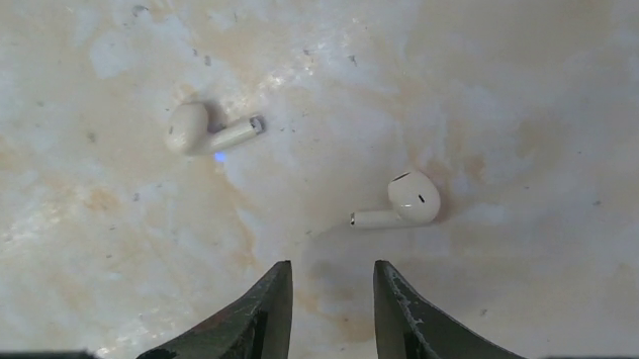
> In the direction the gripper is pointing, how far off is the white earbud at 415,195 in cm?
2.1 centimeters
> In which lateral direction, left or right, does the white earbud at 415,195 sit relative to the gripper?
right
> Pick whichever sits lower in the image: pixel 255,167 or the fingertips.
the fingertips
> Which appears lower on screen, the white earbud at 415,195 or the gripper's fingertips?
the gripper's fingertips
